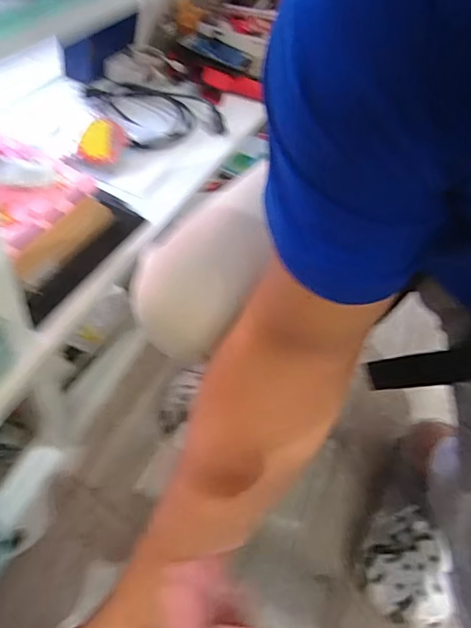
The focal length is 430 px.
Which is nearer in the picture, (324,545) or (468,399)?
(468,399)

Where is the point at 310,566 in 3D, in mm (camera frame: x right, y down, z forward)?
(77, 301, 714)

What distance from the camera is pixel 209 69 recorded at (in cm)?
73.0

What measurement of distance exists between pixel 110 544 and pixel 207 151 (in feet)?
1.889

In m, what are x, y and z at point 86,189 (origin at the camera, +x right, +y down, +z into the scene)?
(-0.198, -0.166, 0.514)

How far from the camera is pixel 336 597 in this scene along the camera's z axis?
706 mm

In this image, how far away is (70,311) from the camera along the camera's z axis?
1.559 ft

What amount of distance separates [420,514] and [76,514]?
0.447 meters

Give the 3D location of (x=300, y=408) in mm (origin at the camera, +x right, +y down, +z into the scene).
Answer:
(38, 54, 348)

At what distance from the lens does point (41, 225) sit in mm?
469

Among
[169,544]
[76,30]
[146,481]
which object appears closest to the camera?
[76,30]

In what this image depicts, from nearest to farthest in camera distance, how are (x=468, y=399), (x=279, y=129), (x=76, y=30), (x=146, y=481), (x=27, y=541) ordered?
(x=279, y=129), (x=76, y=30), (x=468, y=399), (x=27, y=541), (x=146, y=481)

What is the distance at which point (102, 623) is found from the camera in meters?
0.366

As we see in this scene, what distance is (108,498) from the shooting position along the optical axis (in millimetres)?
685

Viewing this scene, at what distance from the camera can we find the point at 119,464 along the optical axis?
0.707 meters

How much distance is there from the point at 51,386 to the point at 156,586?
0.364 meters

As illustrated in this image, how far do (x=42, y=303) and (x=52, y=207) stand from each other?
11.7cm

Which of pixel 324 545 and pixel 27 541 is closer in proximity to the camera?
pixel 27 541

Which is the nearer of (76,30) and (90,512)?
(76,30)

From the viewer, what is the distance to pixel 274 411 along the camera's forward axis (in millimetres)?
346

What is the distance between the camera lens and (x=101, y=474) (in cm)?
69.3

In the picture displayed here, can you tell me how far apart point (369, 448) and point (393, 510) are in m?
0.104

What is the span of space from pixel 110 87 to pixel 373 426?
735mm
